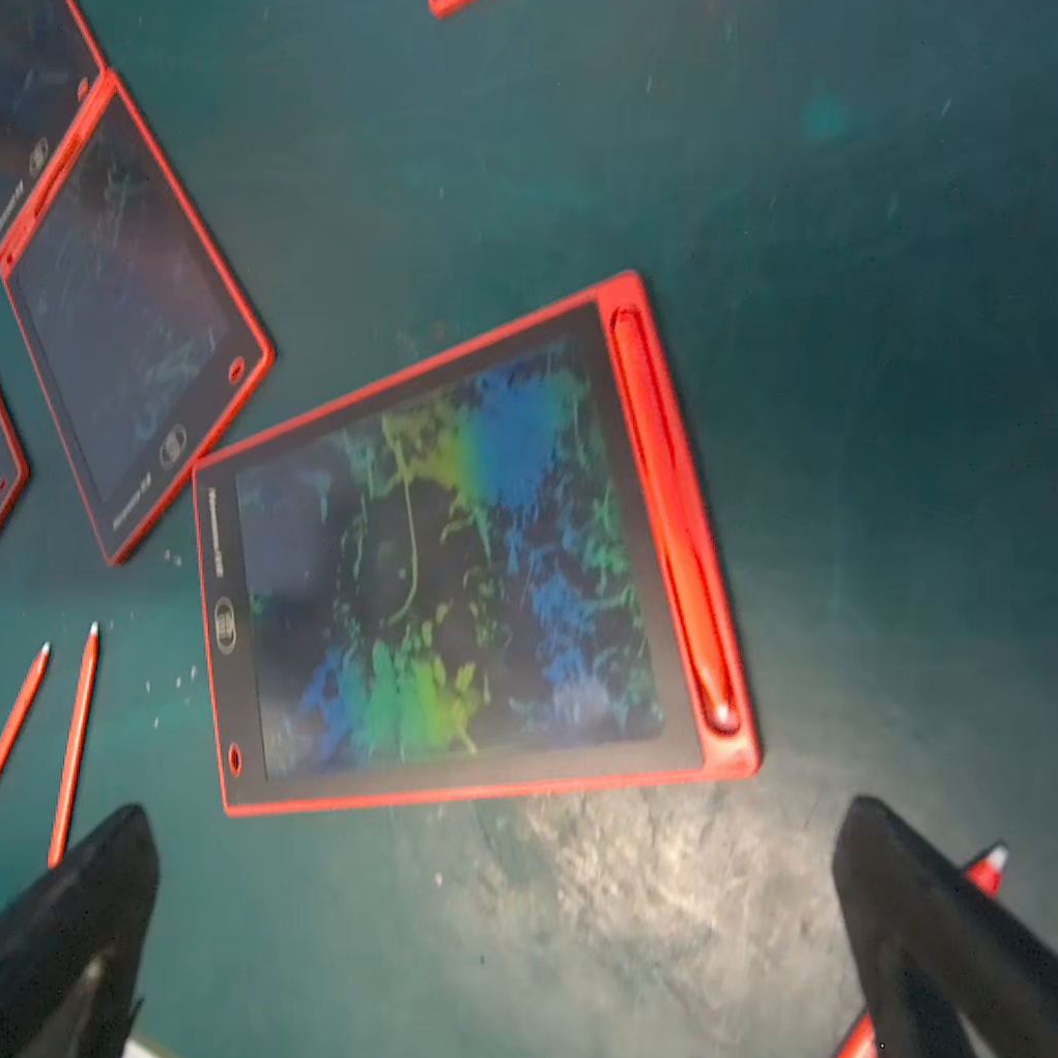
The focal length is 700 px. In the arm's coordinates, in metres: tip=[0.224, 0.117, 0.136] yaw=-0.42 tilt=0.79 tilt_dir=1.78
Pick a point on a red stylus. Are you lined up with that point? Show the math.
Red stylus: at (668, 519)
Spot straight below the gripper: (721, 714)
Error right in the image ≈ -0.013 m
Error up in the image ≈ 0.053 m
Image right, in the arm's axes = (cos(yaw), sin(yaw)) = (cos(-0.42), sin(-0.42)) = (0.913, -0.408)
Image up, in the arm's axes = (-sin(yaw), cos(yaw)) = (0.408, 0.913)
Move = error right × image right + error up × image up = -0.013 × (0.913, -0.408) + 0.053 × (0.408, 0.913) = (0.010, 0.054) m
Goal = tip + move = (0.224, 0.117) + (0.010, 0.054) = (0.234, 0.171) m
Length of the move = √(0.010² + 0.054²) = 0.055 m
Lined up (within 0.02 m)? 0.055 ≥ 0.02, so no
